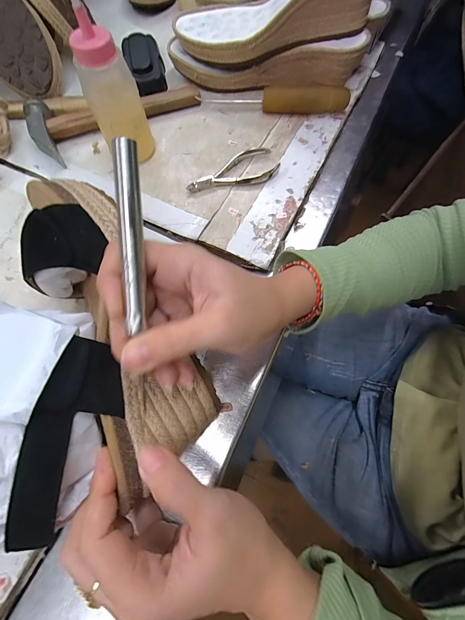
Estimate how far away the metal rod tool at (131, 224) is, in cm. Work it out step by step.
Opposite edges: (123, 137), (138, 333)
Real size across the view ≈ 10.4 cm
Size in pixels = √((138 - 123)² + (333 - 137)²) = 197 px
Focal length ≈ 300 px
Depth = focal length × real size / size in pixels = 300 × 10.4 / 197 = 15.8 cm
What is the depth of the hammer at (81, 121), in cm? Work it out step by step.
Opposite edges: (9, 116), (201, 99)
Real size across the view ≈ 22.9 cm
Size in pixels = √((201 - 9)² + (116 - 99)²) = 193 px
Depth = focal length × real size / size in pixels = 300 × 22.9 / 193 = 35.6 cm
